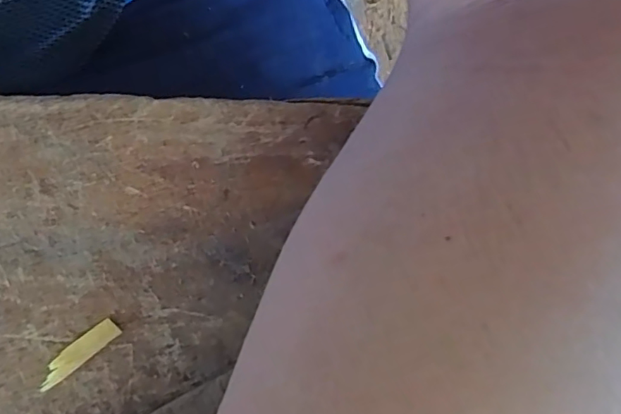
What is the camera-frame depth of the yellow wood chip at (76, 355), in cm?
16.5
